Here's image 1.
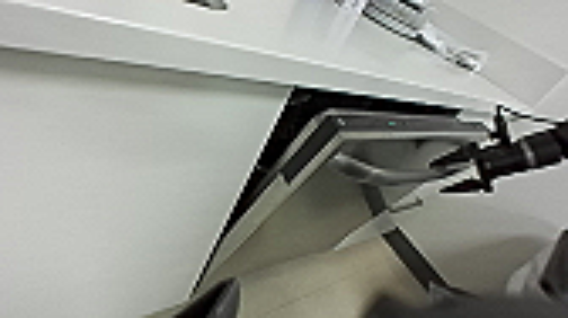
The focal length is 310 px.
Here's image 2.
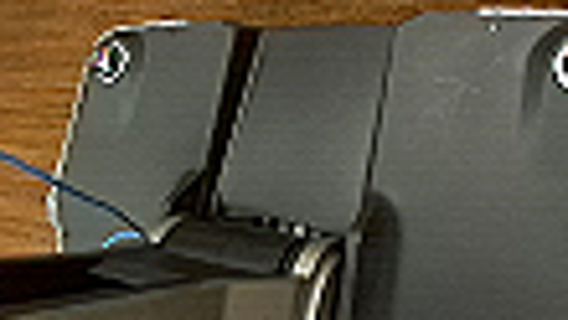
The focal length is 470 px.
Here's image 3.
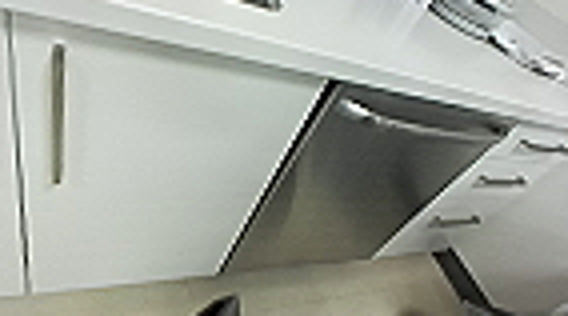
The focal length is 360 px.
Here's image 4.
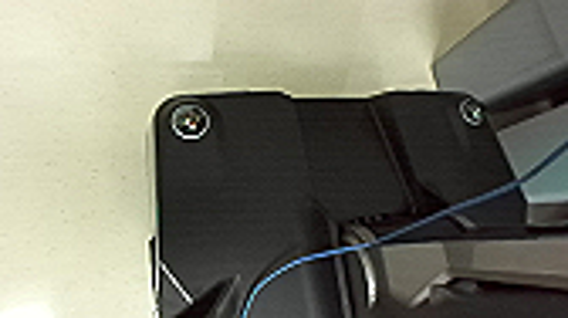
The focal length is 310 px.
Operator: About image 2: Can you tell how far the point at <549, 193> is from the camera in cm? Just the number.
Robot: 38.3
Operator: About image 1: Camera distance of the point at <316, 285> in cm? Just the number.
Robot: 126.0
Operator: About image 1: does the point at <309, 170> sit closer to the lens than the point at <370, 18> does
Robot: Yep.
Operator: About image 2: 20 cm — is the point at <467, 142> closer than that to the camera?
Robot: Nope.
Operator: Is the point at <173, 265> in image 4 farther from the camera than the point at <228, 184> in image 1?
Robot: Nope.
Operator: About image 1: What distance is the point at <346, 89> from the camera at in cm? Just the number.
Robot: 45.4
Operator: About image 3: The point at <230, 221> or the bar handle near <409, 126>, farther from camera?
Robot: point at <230, 221>
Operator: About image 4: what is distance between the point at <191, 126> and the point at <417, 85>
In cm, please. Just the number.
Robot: 81.1
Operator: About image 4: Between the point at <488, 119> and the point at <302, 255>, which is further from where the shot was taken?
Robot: point at <488, 119>
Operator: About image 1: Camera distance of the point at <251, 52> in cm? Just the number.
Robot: 34.4
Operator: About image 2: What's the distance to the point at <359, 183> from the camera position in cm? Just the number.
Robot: 47.9
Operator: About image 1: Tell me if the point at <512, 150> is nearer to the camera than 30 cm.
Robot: Nope.
